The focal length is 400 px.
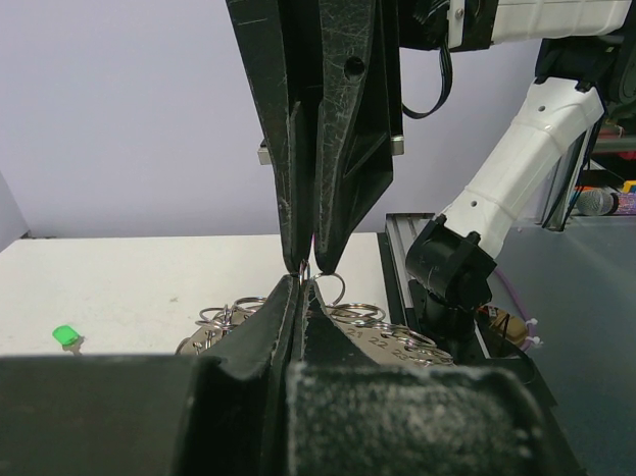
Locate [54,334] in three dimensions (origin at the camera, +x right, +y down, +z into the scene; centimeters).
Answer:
(-36.0, 13.3, 53.8)

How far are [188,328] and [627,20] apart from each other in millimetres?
590

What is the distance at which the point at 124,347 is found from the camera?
0.52 m

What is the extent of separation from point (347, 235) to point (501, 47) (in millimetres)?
606

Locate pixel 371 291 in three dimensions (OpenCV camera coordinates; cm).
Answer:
(7.9, 8.0, 60.3)

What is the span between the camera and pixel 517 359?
48.1cm

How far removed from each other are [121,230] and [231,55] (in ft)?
1.39

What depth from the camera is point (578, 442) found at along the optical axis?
0.39 m

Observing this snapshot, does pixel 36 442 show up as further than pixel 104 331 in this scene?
No

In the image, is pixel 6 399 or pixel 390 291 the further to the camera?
pixel 390 291

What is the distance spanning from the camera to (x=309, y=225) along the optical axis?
0.17 meters

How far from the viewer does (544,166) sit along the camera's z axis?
420 mm

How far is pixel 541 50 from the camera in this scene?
430 millimetres

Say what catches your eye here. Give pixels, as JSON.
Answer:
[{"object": "plate", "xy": [418, 344]}]

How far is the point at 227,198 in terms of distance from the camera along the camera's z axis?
0.77 metres

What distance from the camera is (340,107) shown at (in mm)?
157

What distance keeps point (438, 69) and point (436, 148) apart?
0.430ft

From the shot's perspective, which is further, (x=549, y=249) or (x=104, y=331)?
(x=549, y=249)
